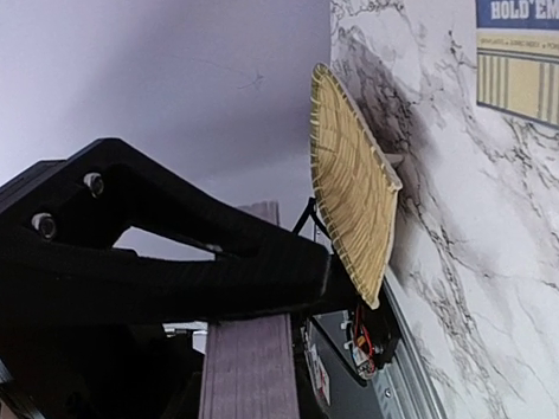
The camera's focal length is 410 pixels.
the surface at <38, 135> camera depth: 49.9 cm
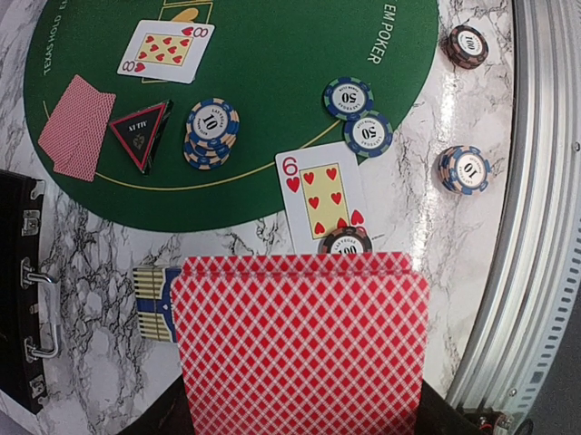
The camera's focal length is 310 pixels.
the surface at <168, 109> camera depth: 23.6 cm
